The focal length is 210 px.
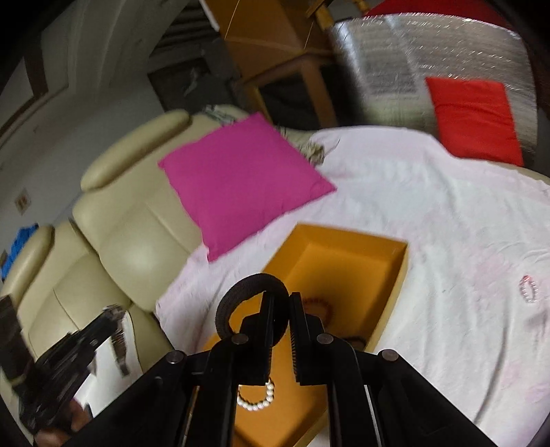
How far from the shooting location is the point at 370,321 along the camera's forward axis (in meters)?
0.25

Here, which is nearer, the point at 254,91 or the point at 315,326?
the point at 315,326

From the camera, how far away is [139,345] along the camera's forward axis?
415 millimetres

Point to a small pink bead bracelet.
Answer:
[529, 289]

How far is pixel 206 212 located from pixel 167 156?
0.26 metres

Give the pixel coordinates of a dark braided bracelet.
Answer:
(241, 291)

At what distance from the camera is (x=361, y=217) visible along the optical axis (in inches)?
16.81

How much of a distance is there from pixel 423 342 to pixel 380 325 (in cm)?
8.3

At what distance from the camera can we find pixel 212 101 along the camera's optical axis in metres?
3.46

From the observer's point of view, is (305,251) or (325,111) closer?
(305,251)

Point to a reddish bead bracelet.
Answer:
[321, 304]

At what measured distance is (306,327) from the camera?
89mm

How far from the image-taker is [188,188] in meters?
0.52

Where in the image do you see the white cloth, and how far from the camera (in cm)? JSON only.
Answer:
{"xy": [447, 213], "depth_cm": 32.9}

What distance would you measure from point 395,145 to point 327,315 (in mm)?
550

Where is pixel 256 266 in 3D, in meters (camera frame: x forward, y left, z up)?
(0.454, 0.048, -0.051)

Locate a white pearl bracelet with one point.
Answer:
(256, 399)

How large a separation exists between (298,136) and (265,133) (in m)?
0.31

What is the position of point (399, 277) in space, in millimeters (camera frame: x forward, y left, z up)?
(233, -153, -44)

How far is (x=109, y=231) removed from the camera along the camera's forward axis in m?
0.53

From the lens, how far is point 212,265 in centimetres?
51.9

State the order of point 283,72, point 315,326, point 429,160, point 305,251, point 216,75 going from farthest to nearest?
1. point 216,75
2. point 283,72
3. point 429,160
4. point 305,251
5. point 315,326
